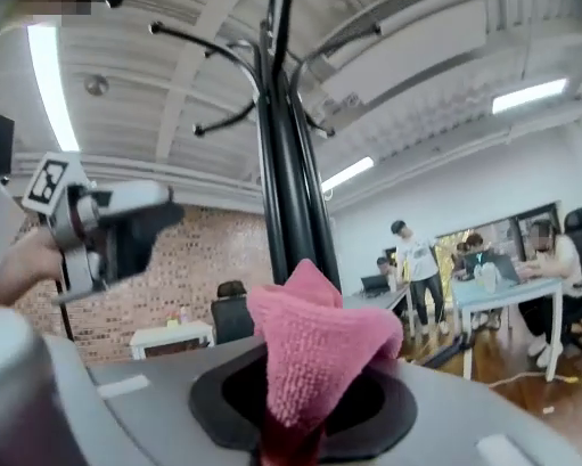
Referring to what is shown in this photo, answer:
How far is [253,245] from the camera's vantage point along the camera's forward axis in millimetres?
2875

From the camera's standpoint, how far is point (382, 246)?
126.58 inches

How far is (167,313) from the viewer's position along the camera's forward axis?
1.739 meters

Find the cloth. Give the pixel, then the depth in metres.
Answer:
(317, 345), 0.059 metres

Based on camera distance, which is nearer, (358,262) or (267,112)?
(267,112)

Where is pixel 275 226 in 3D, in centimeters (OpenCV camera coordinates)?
(-1.4, -0.6, 14.6)

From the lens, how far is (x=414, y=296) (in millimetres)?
2073

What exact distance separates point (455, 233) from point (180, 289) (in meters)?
4.352

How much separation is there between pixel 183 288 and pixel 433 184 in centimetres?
430.0

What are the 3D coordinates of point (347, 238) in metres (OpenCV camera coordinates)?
(1.296, 0.119, 3.778)

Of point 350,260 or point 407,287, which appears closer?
point 407,287

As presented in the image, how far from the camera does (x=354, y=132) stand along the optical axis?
221.3 cm

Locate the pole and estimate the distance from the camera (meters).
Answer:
(291, 209), 0.149 meters

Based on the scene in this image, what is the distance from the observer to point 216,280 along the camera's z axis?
7.554ft

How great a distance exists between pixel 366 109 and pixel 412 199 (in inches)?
80.94

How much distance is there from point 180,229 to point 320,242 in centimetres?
254.8

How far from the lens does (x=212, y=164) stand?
97.97 inches

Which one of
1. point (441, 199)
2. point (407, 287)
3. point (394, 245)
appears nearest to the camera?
point (407, 287)

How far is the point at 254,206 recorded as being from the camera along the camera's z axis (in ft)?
10.007
